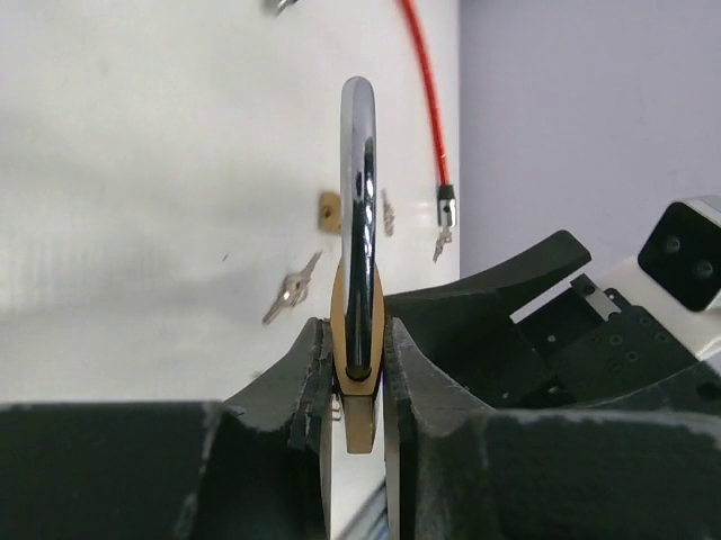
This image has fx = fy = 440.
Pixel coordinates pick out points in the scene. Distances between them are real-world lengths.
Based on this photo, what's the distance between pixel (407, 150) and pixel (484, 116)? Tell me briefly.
36.1 centimetres
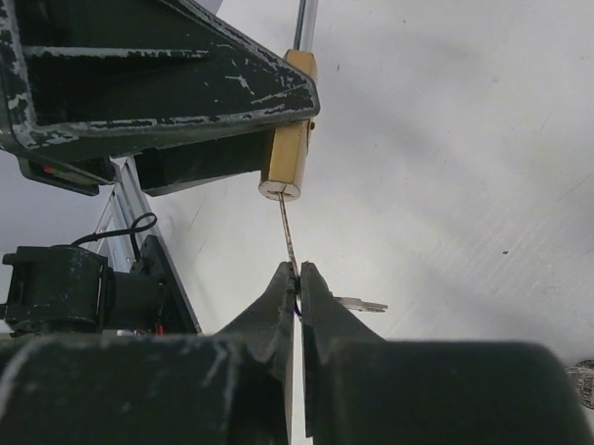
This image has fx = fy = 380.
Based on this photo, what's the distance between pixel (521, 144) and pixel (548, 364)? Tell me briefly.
20.0 centimetres
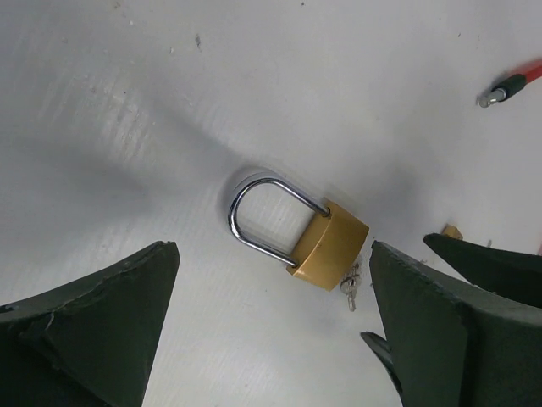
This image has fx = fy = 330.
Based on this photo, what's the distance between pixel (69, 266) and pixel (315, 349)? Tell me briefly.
21.3 centimetres
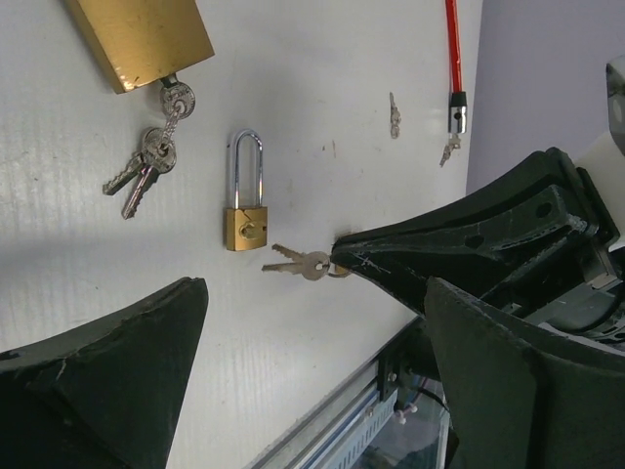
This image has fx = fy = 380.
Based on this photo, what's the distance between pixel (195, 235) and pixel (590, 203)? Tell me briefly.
19.9 centimetres
